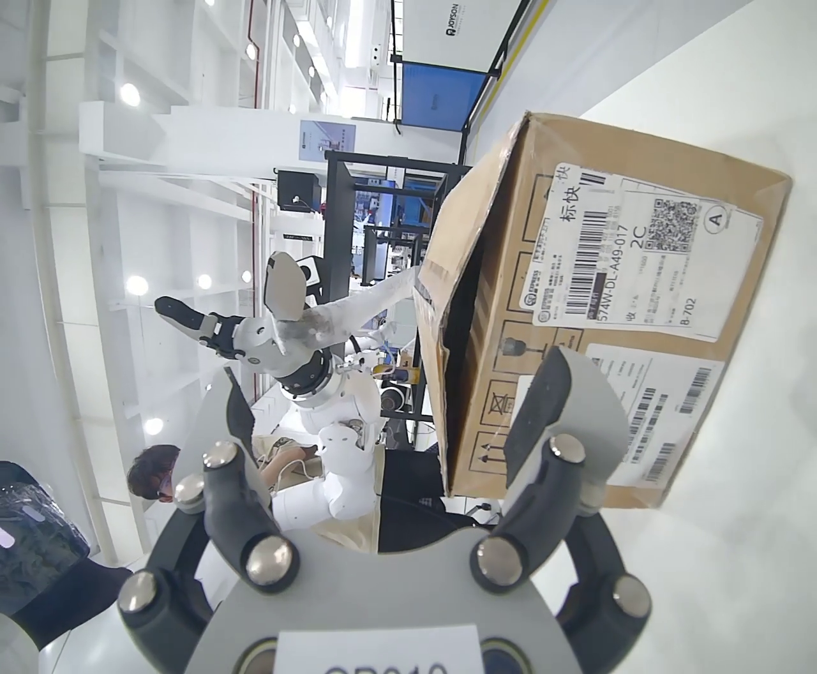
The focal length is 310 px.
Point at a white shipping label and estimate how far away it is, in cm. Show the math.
Pixel: (646, 247)
Edge pixels: (624, 329), (660, 186)
Size in the image = sqrt((660 - 624)^2 + (329 - 186)^2) = 147 px
True size: about 8.0 cm
Depth = focal length * true size / size in the image = 310 * 8.0 / 147 = 16.9 cm
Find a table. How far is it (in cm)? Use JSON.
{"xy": [734, 544], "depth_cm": 17.0}
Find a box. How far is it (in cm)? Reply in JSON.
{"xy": [498, 281], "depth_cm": 17.4}
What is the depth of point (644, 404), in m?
0.196
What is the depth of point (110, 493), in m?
3.195
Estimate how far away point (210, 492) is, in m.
0.073
